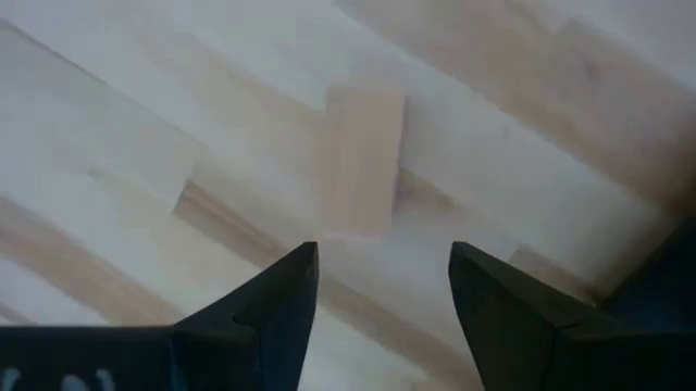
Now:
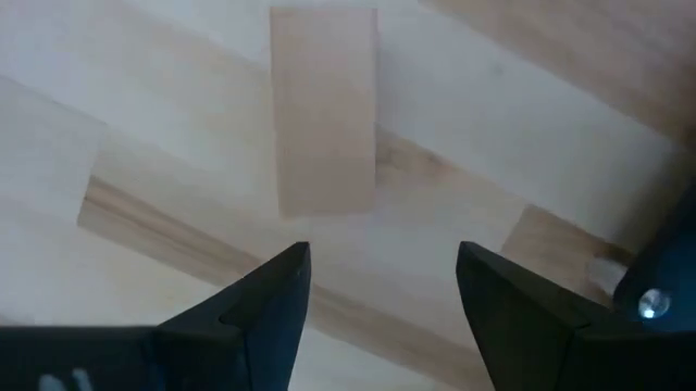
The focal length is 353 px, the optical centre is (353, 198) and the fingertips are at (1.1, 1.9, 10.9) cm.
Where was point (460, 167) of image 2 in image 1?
[467, 208]
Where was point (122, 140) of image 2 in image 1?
[213, 157]
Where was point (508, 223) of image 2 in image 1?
[503, 255]
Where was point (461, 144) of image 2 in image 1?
[470, 190]
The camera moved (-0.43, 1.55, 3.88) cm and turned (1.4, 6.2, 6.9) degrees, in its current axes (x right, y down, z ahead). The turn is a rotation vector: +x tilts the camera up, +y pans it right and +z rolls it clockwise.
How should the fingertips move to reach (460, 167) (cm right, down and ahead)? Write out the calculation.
In image 1: (467, 208)
Lens distortion: small
With the camera's turn undone = (467, 208) rotated by (-1.4, -6.2, -6.9) degrees = (427, 205)
Shift in y = 205 - 167 = 38 px
Pixels from centre = 205 - 198 = 7 px
Depth = (focal length * move down - pixels from centre * move ahead) / shift = (353 * 1.55 - 7 * 3.88) / 38 = (547.15 - 27.16) / 38 = 519.99 / 38 = 13.7 cm
Right of the camera = (x - centre x) * depth / focal length = (460 - 353) * 13.7 / 353 = 4.2 cm
Down from the camera = (y - centre y) * depth / focal length = (167 - 198) * 13.7 / 353 = -1.2 cm
Offset = (right, down, depth) - fingertips = (4.2, -1.2, 13.7) - (1.1, 1.9, 10.9) = (3.1, -3.1, 2.8) cm
Is that point where the fingertips would close? no
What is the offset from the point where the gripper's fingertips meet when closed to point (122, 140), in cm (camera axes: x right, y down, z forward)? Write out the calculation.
In image 1: (213, 157)
Lens distortion: small
With the camera's turn undone = (213, 157) rotated by (-1.4, -6.2, -6.9) degrees = (163, 184)
Shift in y = 184 - 140 = 44 px
Pixels from centre = 184 - 198 = -14 px
Depth = (focal length * move down - pixels from centre * move ahead) / shift = (353 * 1.55 - (-14) * 3.88) / 44 = (547.15 - (-54.32)) / 44 = 601.47 / 44 = 13.7 cm
Right of the camera = (x - centre x) * depth / focal length = (122 - 353) * 13.7 / 353 = -9.0 cm
Down from the camera = (y - centre y) * depth / focal length = (140 - 198) * 13.7 / 353 = -2.3 cm
Offset = (right, down, depth) - fingertips = (-9.0, -2.3, 13.7) - (1.1, 1.9, 10.9) = (-10.1, -4.2, 2.8) cm
Is that point where the fingertips would close? no
